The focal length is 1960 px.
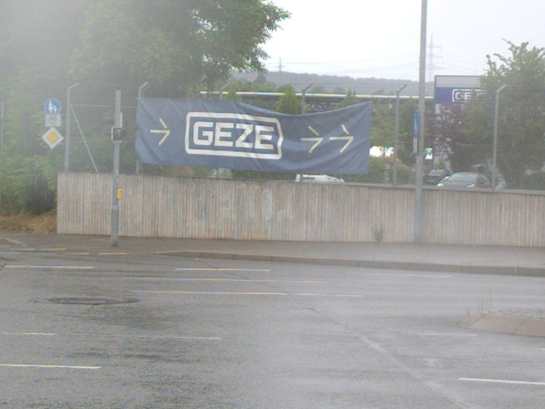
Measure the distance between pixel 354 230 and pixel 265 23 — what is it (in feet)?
32.0

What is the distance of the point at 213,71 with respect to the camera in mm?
50574

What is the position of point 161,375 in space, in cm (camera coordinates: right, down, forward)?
(-83, 127, 1464)

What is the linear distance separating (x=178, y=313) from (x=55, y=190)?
3223 cm

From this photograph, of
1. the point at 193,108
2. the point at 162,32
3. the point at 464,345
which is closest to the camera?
the point at 464,345

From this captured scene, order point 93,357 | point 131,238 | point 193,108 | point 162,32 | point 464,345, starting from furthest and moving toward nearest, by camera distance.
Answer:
point 162,32, point 193,108, point 131,238, point 464,345, point 93,357

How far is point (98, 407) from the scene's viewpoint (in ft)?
42.0

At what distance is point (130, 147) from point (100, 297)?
2485cm

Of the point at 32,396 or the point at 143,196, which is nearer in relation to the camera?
the point at 32,396

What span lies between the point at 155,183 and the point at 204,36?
22.3ft

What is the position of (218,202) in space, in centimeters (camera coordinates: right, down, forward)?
(-122, -5, 4377)

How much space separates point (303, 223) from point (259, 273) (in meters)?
11.6

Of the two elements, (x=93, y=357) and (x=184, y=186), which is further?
(x=184, y=186)

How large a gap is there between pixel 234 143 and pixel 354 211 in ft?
12.8

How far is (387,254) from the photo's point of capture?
116ft

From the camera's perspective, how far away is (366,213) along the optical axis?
4094 centimetres

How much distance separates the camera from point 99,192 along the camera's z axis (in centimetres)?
4637

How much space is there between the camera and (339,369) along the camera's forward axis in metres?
15.4

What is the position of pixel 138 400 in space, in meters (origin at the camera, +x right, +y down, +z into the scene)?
(-0.90, 1.31, 13.15)

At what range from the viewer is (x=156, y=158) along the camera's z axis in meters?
45.1

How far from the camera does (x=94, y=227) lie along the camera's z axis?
4661 centimetres

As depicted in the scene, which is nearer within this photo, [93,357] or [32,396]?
[32,396]

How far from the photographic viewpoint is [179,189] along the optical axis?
4461 centimetres
